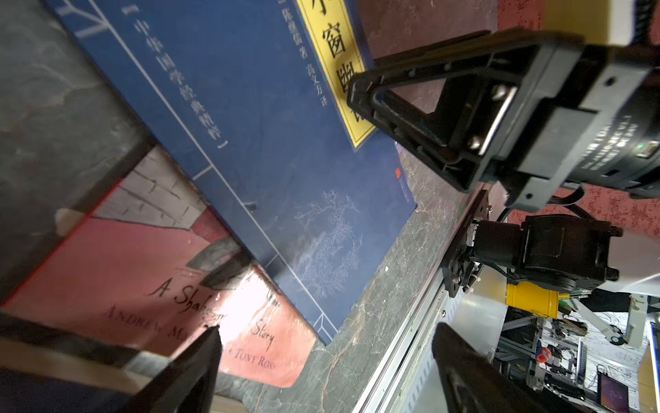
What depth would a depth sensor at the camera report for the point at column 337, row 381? 19.1 cm
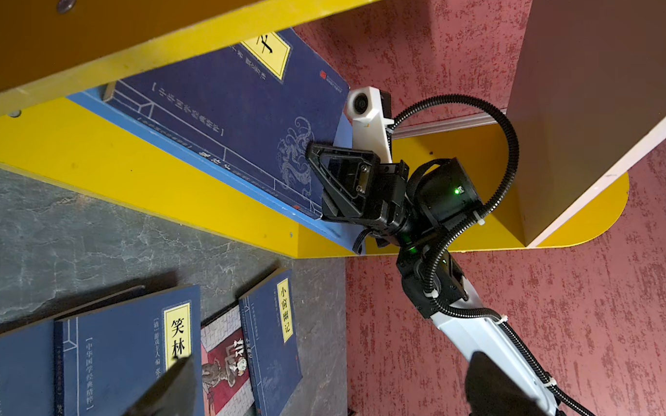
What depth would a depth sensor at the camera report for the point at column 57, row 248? 26.0 cm
